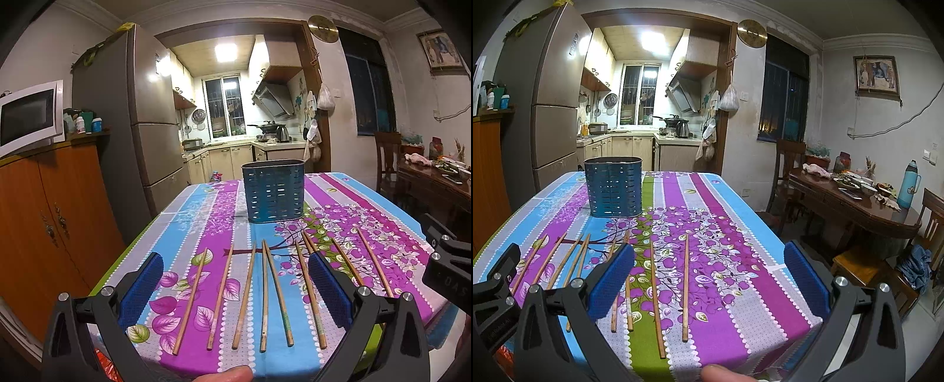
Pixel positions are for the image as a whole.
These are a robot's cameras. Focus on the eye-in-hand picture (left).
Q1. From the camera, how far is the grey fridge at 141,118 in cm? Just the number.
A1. 80.8

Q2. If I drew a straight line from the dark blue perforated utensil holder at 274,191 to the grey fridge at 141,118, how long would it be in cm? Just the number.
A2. 82.6

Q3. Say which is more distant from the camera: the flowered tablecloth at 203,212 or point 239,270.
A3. flowered tablecloth at 203,212

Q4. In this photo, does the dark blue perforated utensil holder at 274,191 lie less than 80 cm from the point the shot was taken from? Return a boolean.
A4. True

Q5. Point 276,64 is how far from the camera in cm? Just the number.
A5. 143.3

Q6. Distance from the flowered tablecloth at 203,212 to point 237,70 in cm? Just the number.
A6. 357.0

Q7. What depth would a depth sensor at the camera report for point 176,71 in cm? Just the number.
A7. 200.8

